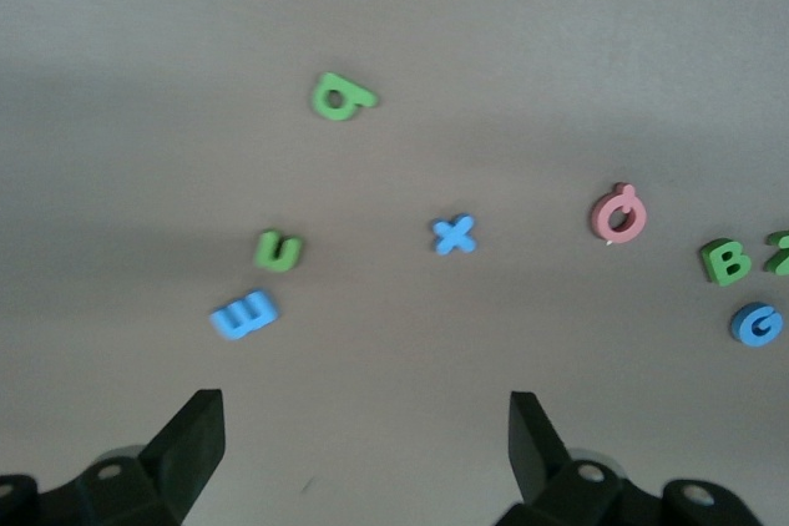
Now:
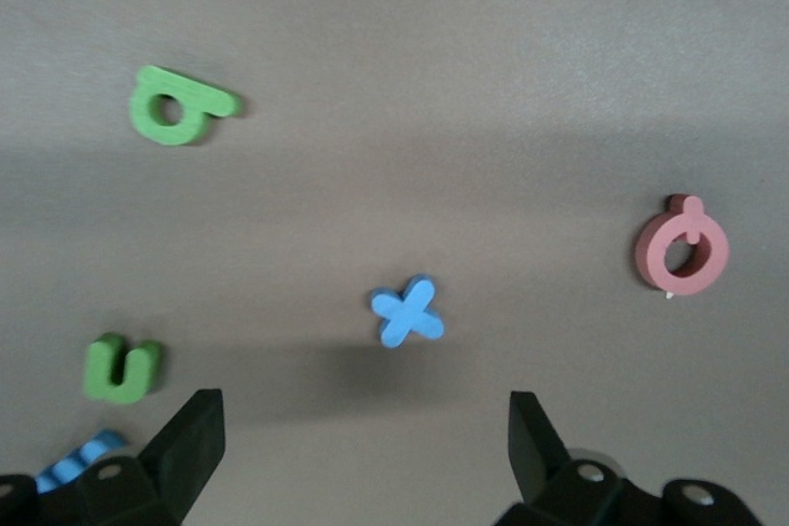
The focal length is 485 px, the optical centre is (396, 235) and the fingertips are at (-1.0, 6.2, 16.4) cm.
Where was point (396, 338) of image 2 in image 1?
[445, 249]
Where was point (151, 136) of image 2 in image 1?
[323, 114]
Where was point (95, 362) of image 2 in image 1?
[263, 244]
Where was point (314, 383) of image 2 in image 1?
[391, 272]
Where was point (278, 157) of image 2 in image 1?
[393, 133]
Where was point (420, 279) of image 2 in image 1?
[465, 216]
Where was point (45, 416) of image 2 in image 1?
[225, 275]
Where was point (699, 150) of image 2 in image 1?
[638, 157]
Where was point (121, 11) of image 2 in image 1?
[316, 39]
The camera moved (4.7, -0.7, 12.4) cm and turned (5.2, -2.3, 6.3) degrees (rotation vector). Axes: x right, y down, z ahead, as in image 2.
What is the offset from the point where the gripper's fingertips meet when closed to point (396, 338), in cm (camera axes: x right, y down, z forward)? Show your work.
In image 1: (445, 249)
Lens distortion: small
With the camera's turn undone = (445, 249) rotated by (-5.2, 2.3, -6.3) degrees = (469, 287)
Shift in x = 469 - 396 = 73 px
Pixels from centre = 469 - 396 = 73 px
Depth = (focal length * move right - pixels from centre * move ahead) / shift = (485 * 4.7 - 73 * 12.4) / 73 = (2279.5 - 905.2) / 73 = 1374.3 / 73 = 18.8 cm
Right of the camera = (x - centre x) * depth / focal length = (396 - 396) * 18.8 / 485 = 0.0 cm
Down from the camera = (y - centre y) * depth / focal length = (338 - 235) * 18.8 / 485 = 4.0 cm
From the fingertips = (right, down, depth) - fingertips = (0.0, 4.0, 18.8) - (-1.0, 6.2, 16.4) = (1.0, -2.2, 2.4) cm
If I closed now, would that point be between the fingertips? no
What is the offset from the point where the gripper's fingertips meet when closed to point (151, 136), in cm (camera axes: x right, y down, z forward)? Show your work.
In image 1: (323, 114)
Lens distortion: small
With the camera's turn undone = (323, 114) rotated by (-5.2, 2.3, -6.3) degrees = (334, 168)
Shift in x = 334 - 151 = 183 px
Pixels from centre = 334 - 396 = -62 px
Depth = (focal length * move right - pixels from centre * move ahead) / shift = (485 * 4.7 - (-62) * 12.4) / 183 = (2279.5 - (-768.8)) / 183 = 3048.3 / 183 = 16.7 cm
Right of the camera = (x - centre x) * depth / focal length = (151 - 396) * 16.7 / 485 = -8.4 cm
Down from the camera = (y - centre y) * depth / focal length = (136 - 235) * 16.7 / 485 = -3.4 cm
From the fingertips = (right, down, depth) - fingertips = (-8.4, -3.4, 16.7) - (-1.0, 6.2, 16.4) = (-7.4, -9.6, 0.3) cm
If I closed now, would that point be between the fingertips? no
